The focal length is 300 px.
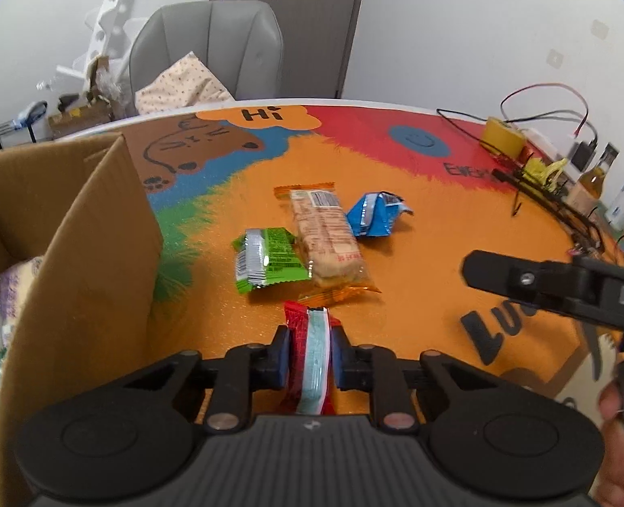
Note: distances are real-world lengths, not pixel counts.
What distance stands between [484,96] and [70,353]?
1.168 meters

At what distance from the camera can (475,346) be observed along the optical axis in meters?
0.184

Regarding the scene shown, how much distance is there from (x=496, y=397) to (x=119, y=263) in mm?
145

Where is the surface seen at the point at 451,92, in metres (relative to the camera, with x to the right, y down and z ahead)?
(0.544, -0.634, 0.963)

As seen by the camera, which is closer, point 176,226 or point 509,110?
point 176,226

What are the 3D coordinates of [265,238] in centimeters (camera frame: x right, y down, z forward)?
(-2.8, -0.9, 18.1)

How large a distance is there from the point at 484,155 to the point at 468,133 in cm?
8.4

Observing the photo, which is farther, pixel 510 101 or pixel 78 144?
pixel 510 101

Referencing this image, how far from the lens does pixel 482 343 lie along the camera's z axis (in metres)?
0.185

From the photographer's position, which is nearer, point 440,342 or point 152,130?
point 440,342

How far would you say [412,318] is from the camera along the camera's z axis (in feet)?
0.636

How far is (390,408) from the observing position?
6.4cm

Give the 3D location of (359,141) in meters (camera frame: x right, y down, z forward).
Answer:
(0.059, -0.141, 0.355)

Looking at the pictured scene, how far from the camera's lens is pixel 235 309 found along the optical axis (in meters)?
0.180

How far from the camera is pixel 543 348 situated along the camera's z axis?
18.7 centimetres

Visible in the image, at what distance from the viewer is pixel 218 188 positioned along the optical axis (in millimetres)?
257

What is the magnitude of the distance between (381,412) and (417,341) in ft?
0.433

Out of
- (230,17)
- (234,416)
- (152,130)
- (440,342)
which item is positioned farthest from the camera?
(230,17)

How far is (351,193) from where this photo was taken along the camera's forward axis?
0.277 m

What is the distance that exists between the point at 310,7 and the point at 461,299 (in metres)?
1.896

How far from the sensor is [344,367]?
0.099 metres

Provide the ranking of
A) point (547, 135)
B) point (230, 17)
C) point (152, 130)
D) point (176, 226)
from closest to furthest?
point (176, 226) → point (152, 130) → point (547, 135) → point (230, 17)

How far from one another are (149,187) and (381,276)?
0.719 ft
